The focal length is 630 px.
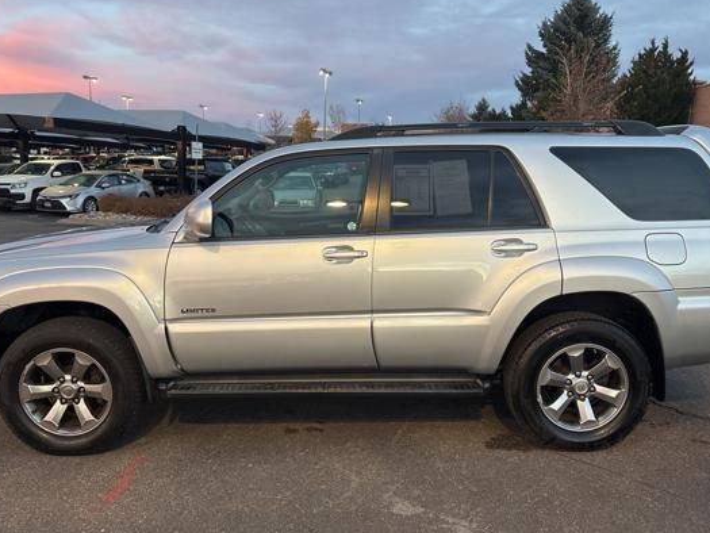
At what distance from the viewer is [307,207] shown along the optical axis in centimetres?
375

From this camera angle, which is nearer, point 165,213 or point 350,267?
point 350,267

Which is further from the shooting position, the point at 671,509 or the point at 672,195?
the point at 672,195

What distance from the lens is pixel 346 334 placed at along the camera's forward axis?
141 inches

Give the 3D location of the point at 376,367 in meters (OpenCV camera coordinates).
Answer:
(0.13, 0.59, 3.69)

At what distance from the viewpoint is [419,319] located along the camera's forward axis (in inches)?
141

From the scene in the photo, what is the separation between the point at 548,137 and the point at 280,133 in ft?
247

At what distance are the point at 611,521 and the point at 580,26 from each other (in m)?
37.8

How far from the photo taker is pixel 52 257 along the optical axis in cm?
365

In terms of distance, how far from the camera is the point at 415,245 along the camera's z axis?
3555 mm

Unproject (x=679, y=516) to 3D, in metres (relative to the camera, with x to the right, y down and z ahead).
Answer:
(1.57, 1.21, 3.04)

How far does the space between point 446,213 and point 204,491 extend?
2024 millimetres

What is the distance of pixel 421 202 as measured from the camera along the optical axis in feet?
12.1

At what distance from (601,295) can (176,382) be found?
100 inches

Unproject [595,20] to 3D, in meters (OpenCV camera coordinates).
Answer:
(13.38, -13.63, 35.72)

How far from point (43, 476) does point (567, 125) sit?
3697 millimetres

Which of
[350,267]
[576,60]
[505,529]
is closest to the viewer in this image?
[505,529]

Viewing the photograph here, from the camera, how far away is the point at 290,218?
372 cm

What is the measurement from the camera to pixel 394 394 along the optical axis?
141 inches

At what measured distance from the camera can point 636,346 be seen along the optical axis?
3622 mm

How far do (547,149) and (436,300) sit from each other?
113cm

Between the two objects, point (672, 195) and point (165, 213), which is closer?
point (672, 195)

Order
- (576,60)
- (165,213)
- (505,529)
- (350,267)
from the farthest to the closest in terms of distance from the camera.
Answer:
(576,60)
(165,213)
(350,267)
(505,529)
